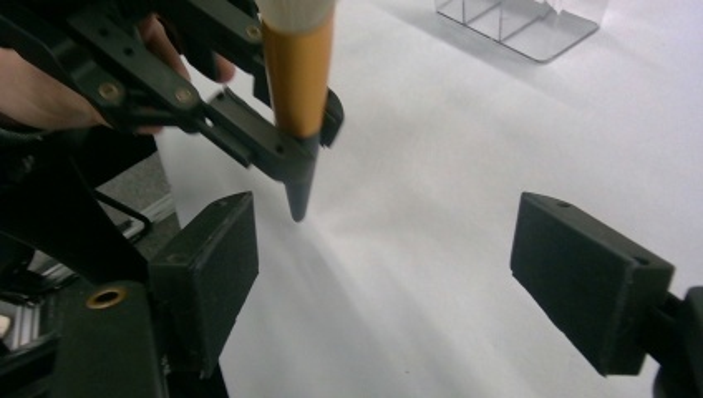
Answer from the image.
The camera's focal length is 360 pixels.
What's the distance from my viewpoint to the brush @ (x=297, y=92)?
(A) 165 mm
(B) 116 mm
(B) 116 mm

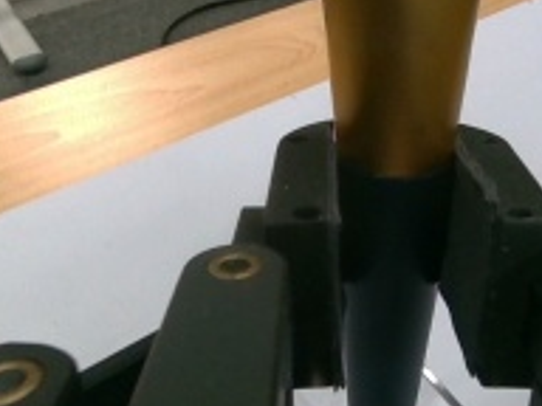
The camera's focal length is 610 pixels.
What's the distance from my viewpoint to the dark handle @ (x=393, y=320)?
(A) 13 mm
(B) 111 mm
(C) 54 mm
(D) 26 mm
(B) 111 mm

